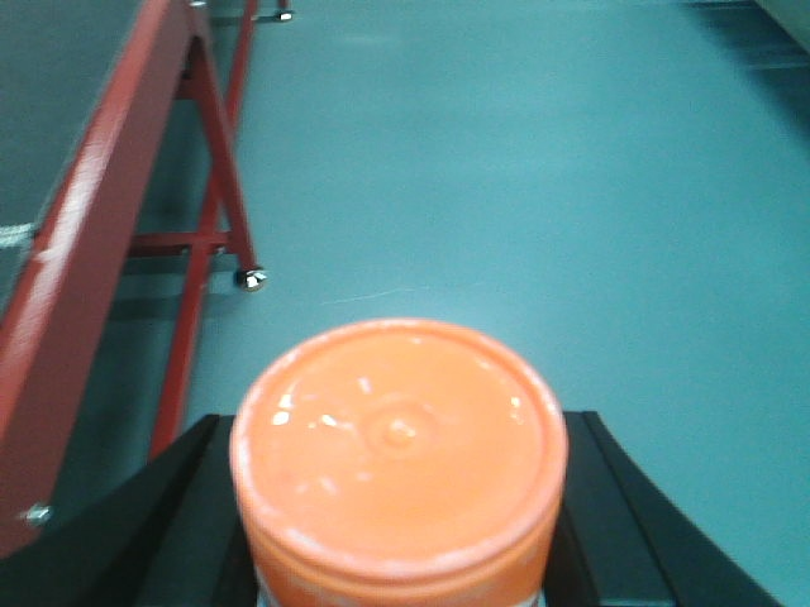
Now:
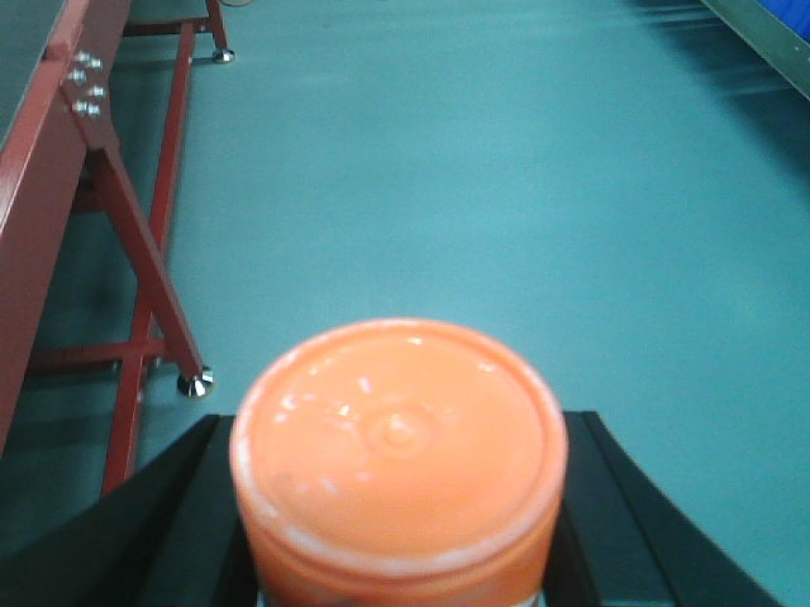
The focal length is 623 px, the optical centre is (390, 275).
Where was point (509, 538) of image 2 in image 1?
moved
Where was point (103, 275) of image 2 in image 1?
[171, 192]
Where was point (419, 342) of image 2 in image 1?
moved
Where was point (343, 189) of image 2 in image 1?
[386, 129]
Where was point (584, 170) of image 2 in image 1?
[609, 124]
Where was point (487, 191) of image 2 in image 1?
[518, 137]
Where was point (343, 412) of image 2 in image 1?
moved
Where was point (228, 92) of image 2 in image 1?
[285, 46]
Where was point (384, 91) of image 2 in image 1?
[428, 50]
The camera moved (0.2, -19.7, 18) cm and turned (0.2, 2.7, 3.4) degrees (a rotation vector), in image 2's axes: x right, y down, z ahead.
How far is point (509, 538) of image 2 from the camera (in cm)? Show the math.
Same point in image 1: it moved, so can't triangulate
Depth by eye ≈ 8.9 cm
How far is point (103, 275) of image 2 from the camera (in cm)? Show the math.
Same point in image 1: (171, 192)
Lens distortion: small
Corrected for the turn = (171, 192) rotated by (-0.2, -2.7, -3.4) degrees = (133, 207)
Parallax in y = 207 − 275 = -68 px
Pixels from centre = 207 − 275 = -68 px
Depth = (focal length × move down − pixels from centre × move ahead) ÷ parallax = (623 × (-19.7) − (-68) × 18) ÷ (-68) = (-12273.1 − (-1224)) ÷ (-68) = -11049.1 ÷ (-68) = 162.5 cm
